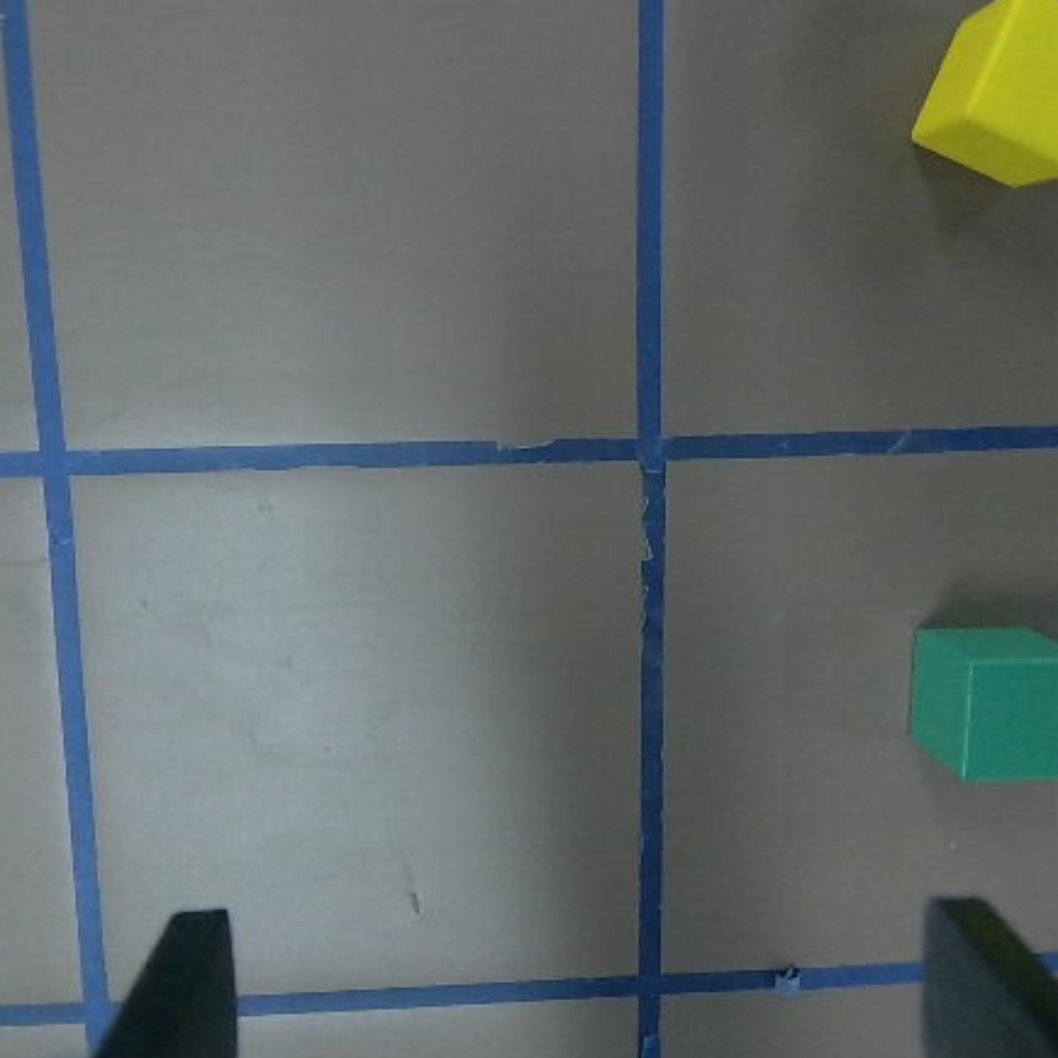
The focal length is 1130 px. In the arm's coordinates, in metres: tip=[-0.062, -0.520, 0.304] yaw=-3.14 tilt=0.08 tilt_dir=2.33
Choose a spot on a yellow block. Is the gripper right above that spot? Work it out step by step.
Yellow block: at (1025, 86)
Going straight down, the gripper lands at: (473, 542)
Error right in the image ~ 0.195 m
Error up in the image ~ 0.171 m
Image right, in the arm's axes = (cos(yaw), sin(yaw)) = (cos(-3.14), sin(-3.14)) = (-1.000, -0.002)
Image up, in the arm's axes = (-sin(yaw), cos(yaw)) = (0.002, -1.000)
Move = error right * image right + error up * image up = 0.195 * (-1.000, -0.002) + 0.171 * (0.002, -1.000) = (-0.195, -0.171) m
Goal = tip + move = (-0.062, -0.520) + (-0.195, -0.171) = (-0.257, -0.691) m
Distance to move = sqrt((-0.195)**2 + (-0.171)**2) = 0.259 m
Lined up (within 0.02 m)? 0.259 >= 0.02, so no
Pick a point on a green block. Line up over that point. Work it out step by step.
Green block: at (1000, 703)
Going straight down, the gripper lands at: (473, 542)
Error right in the image ~ 0.202 m
Error up in the image ~ -0.058 m
Image right, in the arm's axes = (cos(yaw), sin(yaw)) = (cos(-3.14), sin(-3.14)) = (-1.000, -0.002)
Image up, in the arm's axes = (-sin(yaw), cos(yaw)) = (0.002, -1.000)
Move = error right * image right + error up * image up = 0.202 * (-1.000, -0.002) + (-0.058) * (0.002, -1.000) = (-0.202, 0.058) m
Goal = tip + move = (-0.062, -0.520) + (-0.202, 0.058) = (-0.264, -0.462) m
Distance to move = sqrt((-0.202)**2 + 0.058**2) = 0.210 m
Lined up to begin with (within 0.02 m)? 0.210 >= 0.02, so no
